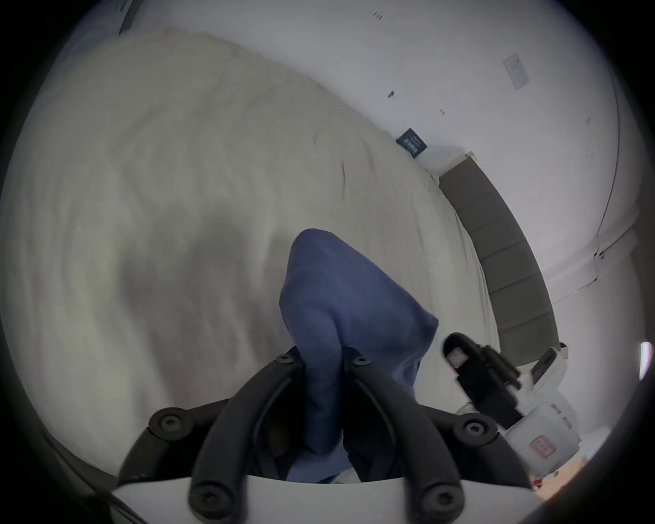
What is the Euclidean distance between the surface at [236, 328] and the surface at [399, 277]? (in inches)

10.2

checking depth order, the surface at [244, 265] or the surface at [260, 188] nearer the camera?

surface at [244, 265]

Estimate the distance from the camera to the surface at [399, 277]. (in inches)

12.1

Tell me the distance from the camera to the surface at [472, 159]. (in inches)

33.4

Can you tell me whether the surface at [236, 328] or the surface at [173, 352] is closer to the camera?

surface at [173, 352]

How far is the surface at [195, 398] located from the surface at [173, 352]? (in inches)

1.4

Depth estimate for the surface at [195, 398], please. (in inches)

3.7

Could you work out the distance between the surface at [244, 265] and the surface at [472, 159]? (in inches)

52.3

